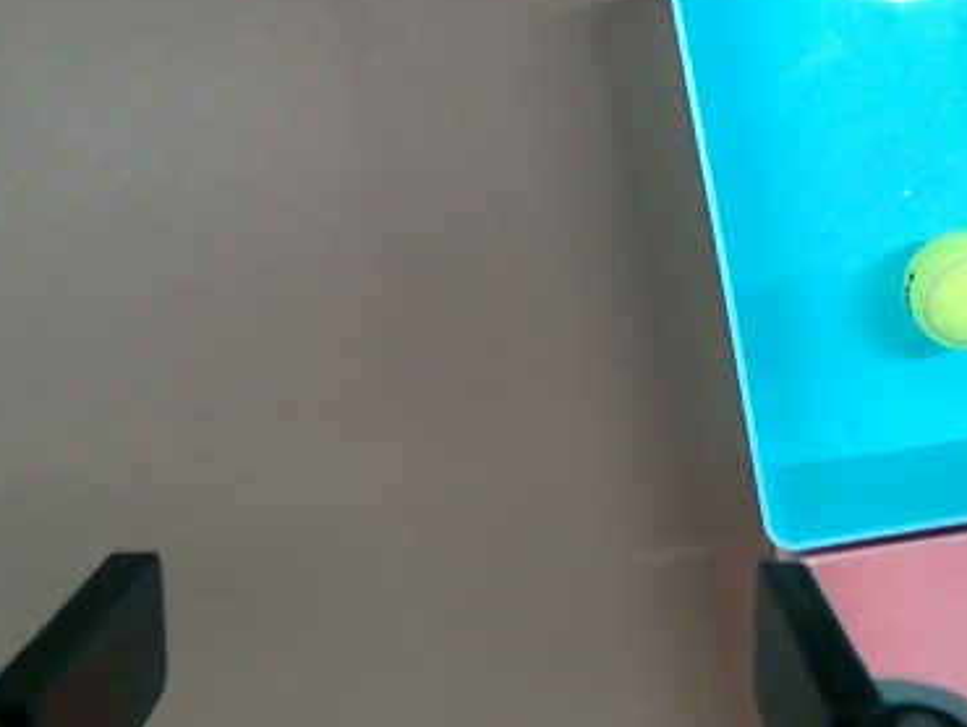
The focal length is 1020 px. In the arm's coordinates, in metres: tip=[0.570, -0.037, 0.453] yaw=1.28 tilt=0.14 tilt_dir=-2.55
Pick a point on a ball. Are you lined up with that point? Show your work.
Ball: pixel (965, 288)
Where the gripper would land: (589, 290)
Gap right in the image ≈ 0.204 m
Gap up in the image ≈ 0.006 m
Image right, in the arm's axes = (cos(yaw), sin(yaw)) = (cos(1.28), sin(1.28)) = (0.287, 0.958)
Image up, in the arm's axes = (-sin(yaw), cos(yaw)) = (-0.958, 0.287)
Move = gap right * image right + gap up * image up = 0.204 * (0.287, 0.958) + 0.006 * (-0.958, 0.287) = (0.053, 0.197) m
Goal = tip + move = (0.570, -0.037) + (0.053, 0.197) = (0.623, 0.160) m
Length of the move = sqrt(0.053^2 + 0.197^2) = 0.204 m
Lined up (within 0.02 m)? 0.204 >= 0.02, so no
